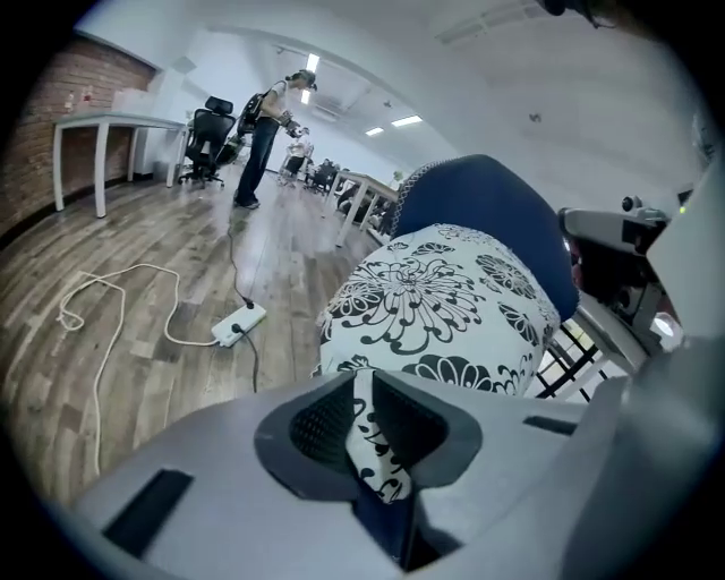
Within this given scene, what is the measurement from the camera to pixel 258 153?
128.4 centimetres

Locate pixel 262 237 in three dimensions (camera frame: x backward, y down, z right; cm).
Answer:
(-124.0, -41.9, -82.6)

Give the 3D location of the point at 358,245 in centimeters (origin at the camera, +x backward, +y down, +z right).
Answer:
(-219.2, -57.1, -7.5)

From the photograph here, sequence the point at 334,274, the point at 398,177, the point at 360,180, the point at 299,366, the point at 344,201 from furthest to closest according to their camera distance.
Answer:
the point at 344,201, the point at 398,177, the point at 360,180, the point at 334,274, the point at 299,366

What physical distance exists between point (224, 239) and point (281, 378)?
3.432ft

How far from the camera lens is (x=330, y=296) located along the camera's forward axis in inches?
40.98

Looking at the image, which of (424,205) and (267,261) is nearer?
(424,205)

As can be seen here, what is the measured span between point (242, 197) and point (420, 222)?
82.20 inches

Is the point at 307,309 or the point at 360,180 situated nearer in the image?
the point at 307,309

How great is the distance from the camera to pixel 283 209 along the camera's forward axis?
210.4 centimetres

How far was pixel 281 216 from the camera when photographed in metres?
1.81

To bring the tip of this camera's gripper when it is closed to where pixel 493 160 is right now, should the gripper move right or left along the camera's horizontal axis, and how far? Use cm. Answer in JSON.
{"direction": "right", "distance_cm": 28.7}

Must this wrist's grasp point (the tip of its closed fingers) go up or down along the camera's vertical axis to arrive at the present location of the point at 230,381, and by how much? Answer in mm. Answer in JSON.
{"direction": "down", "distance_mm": 242}

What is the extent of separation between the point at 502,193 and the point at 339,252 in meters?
1.52

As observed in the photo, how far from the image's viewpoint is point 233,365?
47.2cm

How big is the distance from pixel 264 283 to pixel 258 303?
15.8 cm

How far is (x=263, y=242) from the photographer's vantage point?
3.878 feet

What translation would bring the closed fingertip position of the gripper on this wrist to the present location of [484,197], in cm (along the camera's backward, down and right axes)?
(-17.3, -23.9, 23.6)

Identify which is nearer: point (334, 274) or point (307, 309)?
point (307, 309)

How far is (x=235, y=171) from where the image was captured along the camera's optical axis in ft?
10.54

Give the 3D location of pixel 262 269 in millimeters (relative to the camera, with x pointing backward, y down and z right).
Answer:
(-937, -120, -611)

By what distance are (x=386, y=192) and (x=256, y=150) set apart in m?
1.39

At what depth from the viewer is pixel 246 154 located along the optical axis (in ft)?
13.79

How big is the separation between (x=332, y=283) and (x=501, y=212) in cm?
102.5

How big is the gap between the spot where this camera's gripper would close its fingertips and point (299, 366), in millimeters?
600

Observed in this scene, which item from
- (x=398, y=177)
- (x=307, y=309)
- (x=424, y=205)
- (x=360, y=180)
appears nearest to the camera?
(x=424, y=205)

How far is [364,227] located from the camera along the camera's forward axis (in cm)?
296.5
